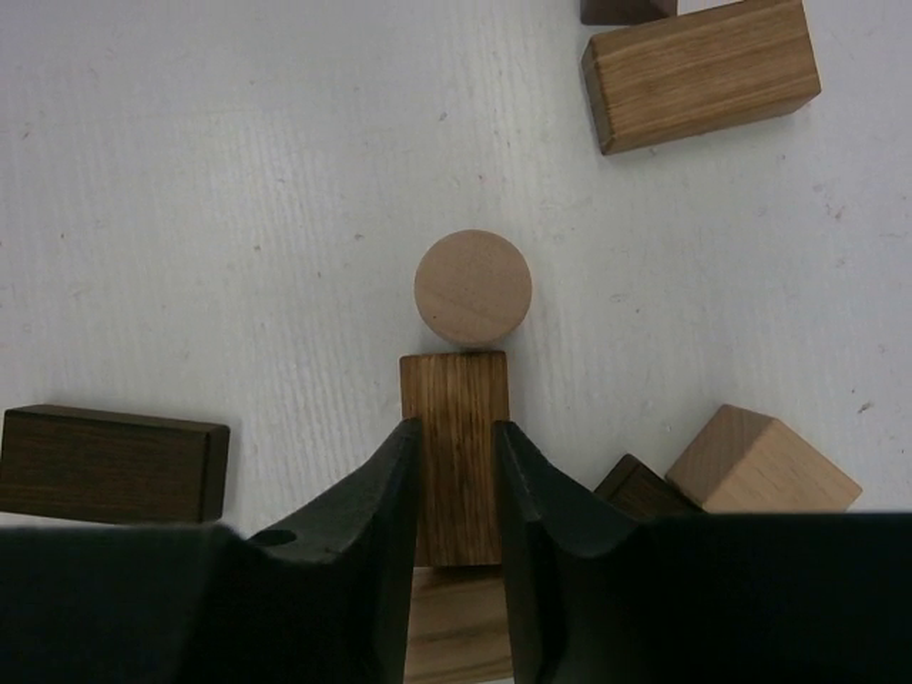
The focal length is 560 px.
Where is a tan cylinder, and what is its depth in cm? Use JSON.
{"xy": [473, 288], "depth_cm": 14.0}
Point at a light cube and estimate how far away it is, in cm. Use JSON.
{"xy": [755, 463], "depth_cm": 13.9}
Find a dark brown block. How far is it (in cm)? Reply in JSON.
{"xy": [114, 463], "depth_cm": 15.6}
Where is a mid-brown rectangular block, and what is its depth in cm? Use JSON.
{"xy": [453, 413], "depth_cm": 14.9}
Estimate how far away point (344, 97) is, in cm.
16.3
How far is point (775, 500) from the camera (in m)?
0.14
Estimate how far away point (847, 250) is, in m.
0.17
